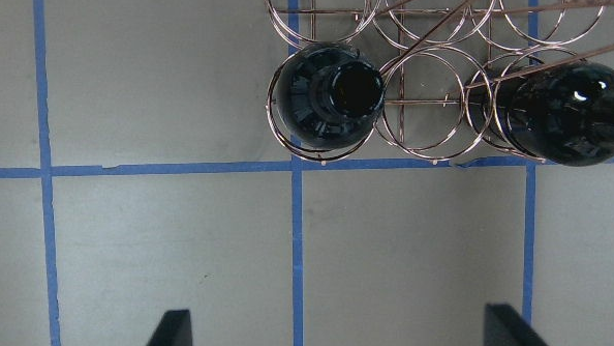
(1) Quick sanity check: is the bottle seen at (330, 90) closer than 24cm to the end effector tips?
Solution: yes
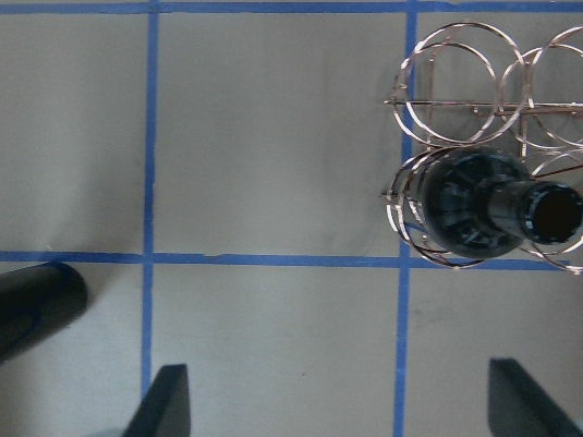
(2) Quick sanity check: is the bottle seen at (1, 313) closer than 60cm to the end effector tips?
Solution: yes
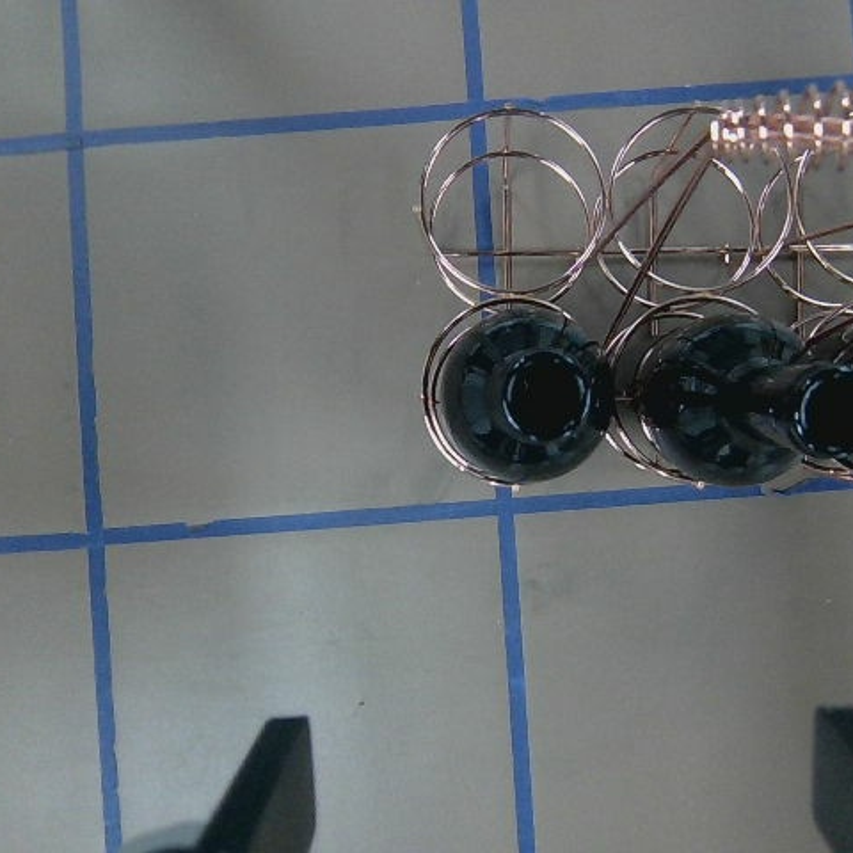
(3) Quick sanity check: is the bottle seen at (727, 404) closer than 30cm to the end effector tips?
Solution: yes
